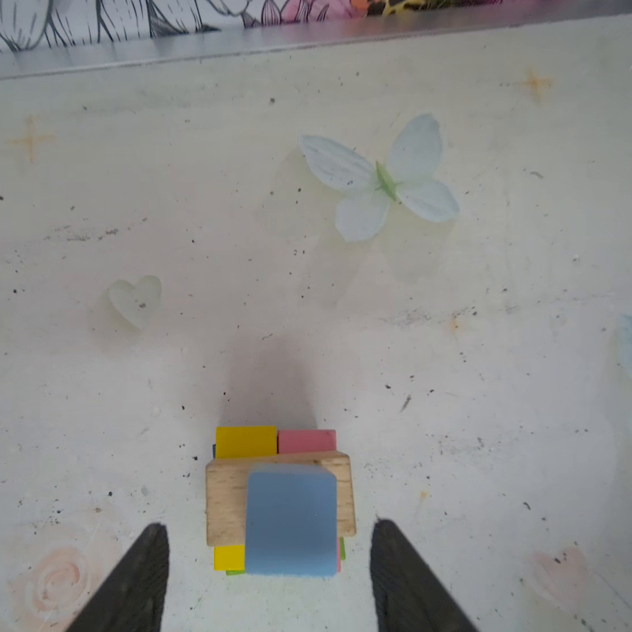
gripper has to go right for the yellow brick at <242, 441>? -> no
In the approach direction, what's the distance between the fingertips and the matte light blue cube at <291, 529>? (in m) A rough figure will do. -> ~0.02m
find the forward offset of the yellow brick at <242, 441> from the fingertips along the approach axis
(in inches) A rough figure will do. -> ~3in
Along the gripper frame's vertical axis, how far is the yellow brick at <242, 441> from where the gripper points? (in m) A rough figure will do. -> 0.04m down
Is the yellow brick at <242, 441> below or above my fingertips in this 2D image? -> above
